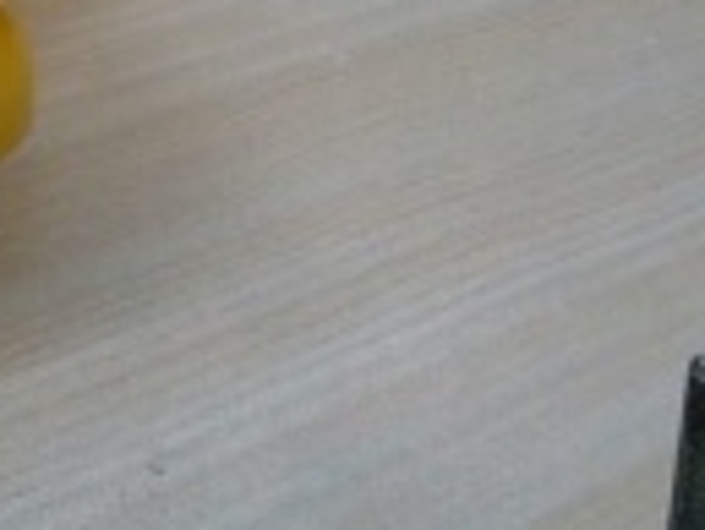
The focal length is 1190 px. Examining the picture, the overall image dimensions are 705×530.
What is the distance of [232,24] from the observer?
0.20 meters

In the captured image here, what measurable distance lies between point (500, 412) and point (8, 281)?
69 millimetres

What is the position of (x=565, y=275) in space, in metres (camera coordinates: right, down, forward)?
(0.031, 0.002, 0.184)

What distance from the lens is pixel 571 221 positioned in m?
0.19

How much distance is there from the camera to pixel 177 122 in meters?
0.18

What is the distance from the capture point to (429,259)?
0.18 m

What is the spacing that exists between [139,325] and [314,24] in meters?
0.07

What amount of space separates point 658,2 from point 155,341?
13.1 centimetres

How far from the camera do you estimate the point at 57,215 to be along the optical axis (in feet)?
0.53

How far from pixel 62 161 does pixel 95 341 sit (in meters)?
0.03

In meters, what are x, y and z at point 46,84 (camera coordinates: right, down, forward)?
(-0.046, -0.027, 0.176)

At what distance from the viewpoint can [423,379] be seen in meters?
0.16

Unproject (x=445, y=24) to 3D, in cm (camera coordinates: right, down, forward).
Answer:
(1.5, -4.1, 21.3)

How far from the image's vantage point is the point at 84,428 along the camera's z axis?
0.468 feet

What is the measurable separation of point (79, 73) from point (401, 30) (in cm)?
5.8

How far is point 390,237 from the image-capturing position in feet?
0.58

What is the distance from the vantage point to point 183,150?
0.578ft
